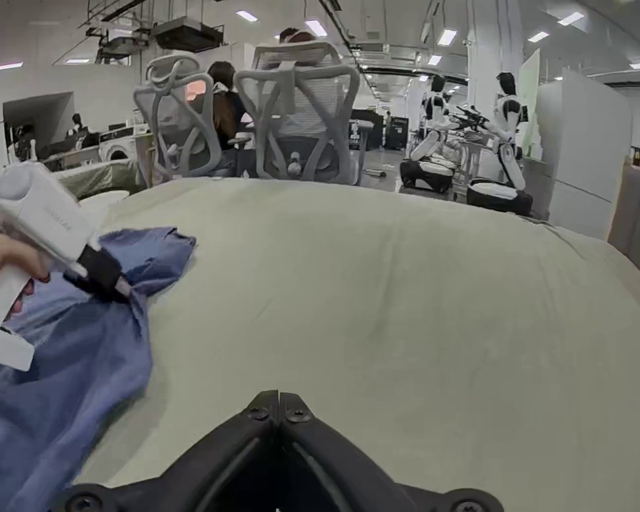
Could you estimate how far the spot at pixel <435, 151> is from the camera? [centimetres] 351.3 cm
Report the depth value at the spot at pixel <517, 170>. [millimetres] 2349 mm
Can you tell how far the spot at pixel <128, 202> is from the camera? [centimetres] 81.4 cm
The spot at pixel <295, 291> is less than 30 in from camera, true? yes
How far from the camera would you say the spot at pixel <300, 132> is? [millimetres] 1089 mm
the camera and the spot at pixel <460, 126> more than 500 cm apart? no
